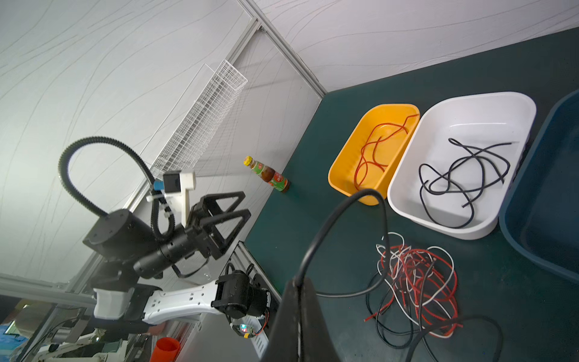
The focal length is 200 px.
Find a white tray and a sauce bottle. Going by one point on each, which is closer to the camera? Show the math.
White tray: at (483, 119), depth ≈ 38.7 cm
Sauce bottle: at (264, 171), depth ≈ 72.1 cm
Compare the depths: 38.7 < 72.1
Answer: white tray
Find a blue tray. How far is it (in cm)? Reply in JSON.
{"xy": [539, 210], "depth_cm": 28.5}
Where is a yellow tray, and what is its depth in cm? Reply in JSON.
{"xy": [384, 113], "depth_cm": 54.5}
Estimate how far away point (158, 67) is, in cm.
63.9
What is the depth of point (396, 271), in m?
0.378
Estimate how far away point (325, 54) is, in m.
0.776
